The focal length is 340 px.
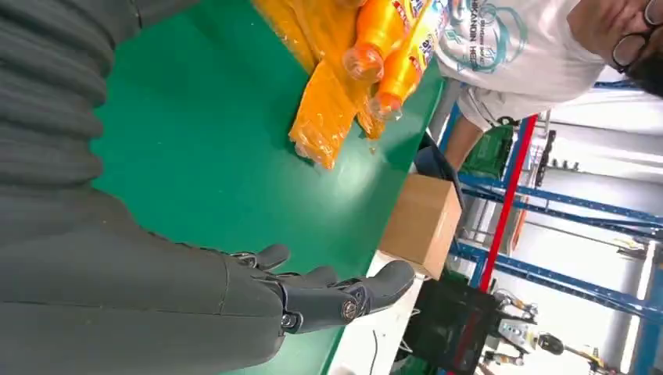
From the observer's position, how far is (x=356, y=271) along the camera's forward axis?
78.7 cm

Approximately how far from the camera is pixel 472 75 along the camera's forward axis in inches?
33.47

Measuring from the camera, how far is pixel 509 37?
2.447 ft

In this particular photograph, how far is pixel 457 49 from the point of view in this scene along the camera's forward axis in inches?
31.77

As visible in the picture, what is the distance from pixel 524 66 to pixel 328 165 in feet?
1.861

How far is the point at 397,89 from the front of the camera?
1.914ft

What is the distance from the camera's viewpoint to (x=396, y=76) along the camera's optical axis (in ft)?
1.897

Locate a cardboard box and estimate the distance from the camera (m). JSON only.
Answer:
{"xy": [423, 223], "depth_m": 0.812}

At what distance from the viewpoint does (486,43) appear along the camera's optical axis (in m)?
0.773

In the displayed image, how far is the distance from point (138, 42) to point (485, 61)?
30.18 inches

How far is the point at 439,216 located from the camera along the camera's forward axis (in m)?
0.805

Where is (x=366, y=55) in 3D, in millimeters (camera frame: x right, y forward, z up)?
(49, 488, 195)

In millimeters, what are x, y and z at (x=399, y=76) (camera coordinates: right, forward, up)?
(115, 579, 194)
